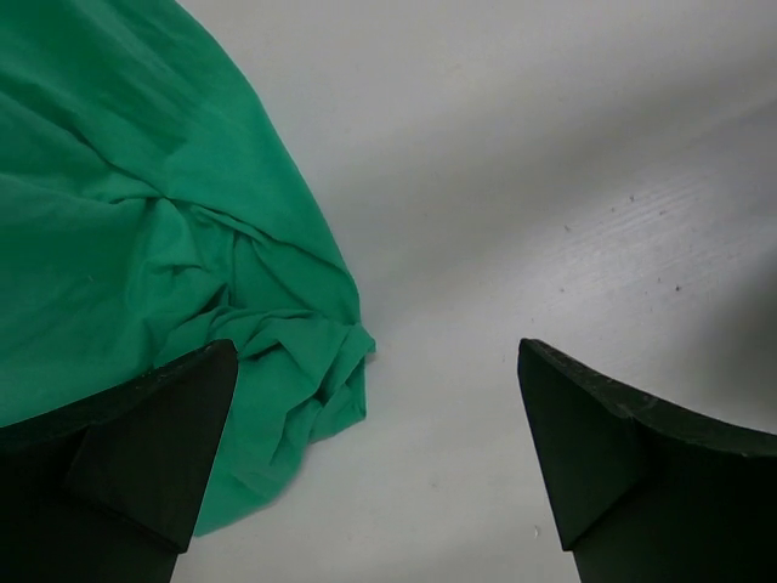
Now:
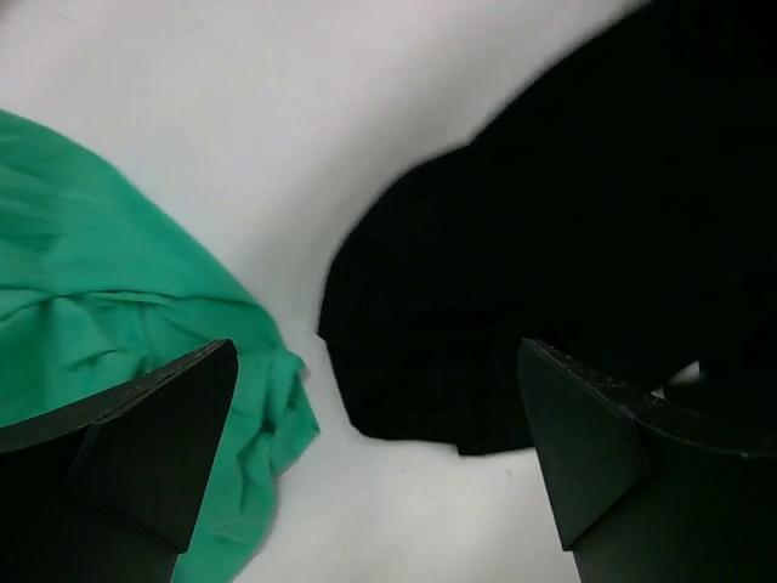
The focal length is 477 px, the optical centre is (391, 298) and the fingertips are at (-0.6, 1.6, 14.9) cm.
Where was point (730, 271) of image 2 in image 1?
out of view
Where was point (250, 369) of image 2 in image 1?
[323, 335]
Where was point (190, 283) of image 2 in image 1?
[288, 229]
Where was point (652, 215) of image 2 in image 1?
out of view
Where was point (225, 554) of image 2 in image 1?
[237, 498]
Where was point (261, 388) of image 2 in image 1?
[330, 356]
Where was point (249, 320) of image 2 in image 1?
[335, 285]
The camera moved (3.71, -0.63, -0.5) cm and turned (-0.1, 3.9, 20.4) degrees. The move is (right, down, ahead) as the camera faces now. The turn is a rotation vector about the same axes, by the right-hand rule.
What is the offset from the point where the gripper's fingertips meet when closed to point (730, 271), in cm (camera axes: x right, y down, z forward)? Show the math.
Same point in image 1: out of view, so can't triangulate
Estimated depth ≈ 24.7 cm
Right of the camera ≈ 17.8 cm
Down from the camera ≈ -1.4 cm
From the fingertips = (right, down, depth) − fingertips = (17.8, -1.4, 24.7) − (-0.6, 1.6, 14.9) = (18.4, -3.0, 9.8) cm
Between the fingers? no
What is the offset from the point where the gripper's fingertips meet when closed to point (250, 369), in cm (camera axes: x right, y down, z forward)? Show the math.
Same point in image 1: (323, 335)
Lens distortion: small
With the camera's turn undone = (323, 335) rotated by (0.1, -3.9, -20.4) degrees = (308, 362)
Parallax in x = 308 − 250 = 58 px
Pixels from centre = 308 − 391 = -83 px
Depth = (focal length × move right − pixels from centre × move ahead) ÷ parallax = (477 × 3.71 − (-83) × (-0.5)) ÷ 58 = (1769.67 − 41.5) ÷ 58 = 1728.17 ÷ 58 = 29.8 cm
Right of the camera = (x − centre x) × depth ÷ focal length = (250 − 391) × 29.8 ÷ 477 = -8.8 cm
Down from the camera = (y − centre y) × depth ÷ focal length = (369 − 298) × 29.8 ÷ 477 = 4.4 cm
From the fingertips = (right, down, depth) − fingertips = (-8.8, 4.4, 29.8) − (-0.6, 1.6, 14.9) = (-8.2, 2.8, 14.9) cm
Between the fingers? no
